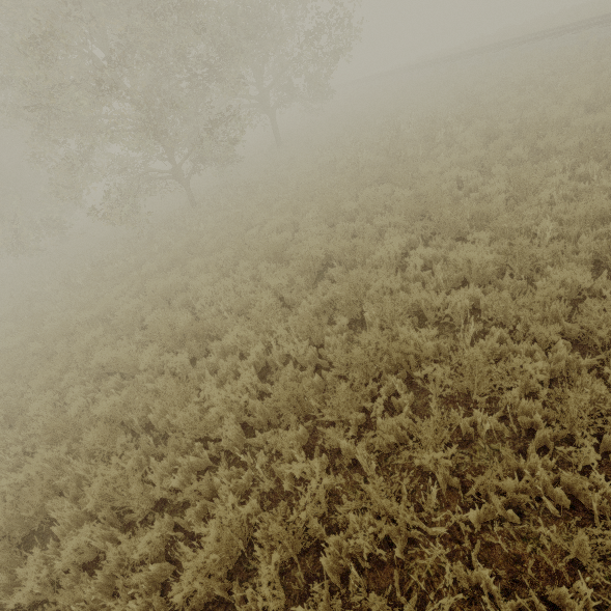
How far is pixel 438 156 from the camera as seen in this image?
10675 mm

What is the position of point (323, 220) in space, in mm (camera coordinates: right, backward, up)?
(512, -9743, 2518)

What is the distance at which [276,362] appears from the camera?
550 cm

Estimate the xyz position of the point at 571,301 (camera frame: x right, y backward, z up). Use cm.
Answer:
(379, -478, 7)

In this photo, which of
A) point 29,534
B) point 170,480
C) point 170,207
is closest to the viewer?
point 170,480

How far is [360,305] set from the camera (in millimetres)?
6181

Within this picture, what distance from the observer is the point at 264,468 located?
435cm

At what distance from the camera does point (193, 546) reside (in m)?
3.88

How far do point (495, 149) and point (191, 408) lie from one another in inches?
382

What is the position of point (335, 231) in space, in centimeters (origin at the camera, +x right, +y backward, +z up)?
(78, -861, 193)

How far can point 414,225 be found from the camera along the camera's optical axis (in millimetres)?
7681

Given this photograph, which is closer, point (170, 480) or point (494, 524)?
point (494, 524)

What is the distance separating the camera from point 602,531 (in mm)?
2618

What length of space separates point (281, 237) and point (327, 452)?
20.9 ft

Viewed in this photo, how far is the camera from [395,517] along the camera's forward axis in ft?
11.0

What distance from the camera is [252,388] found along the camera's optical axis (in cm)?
530

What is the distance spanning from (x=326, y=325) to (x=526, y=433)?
336 cm

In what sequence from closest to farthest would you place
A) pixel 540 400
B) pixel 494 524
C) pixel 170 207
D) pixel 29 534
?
1. pixel 494 524
2. pixel 540 400
3. pixel 29 534
4. pixel 170 207

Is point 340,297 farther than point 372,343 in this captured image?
Yes

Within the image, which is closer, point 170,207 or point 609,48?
point 609,48

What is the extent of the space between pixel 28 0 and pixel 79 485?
14.5 metres
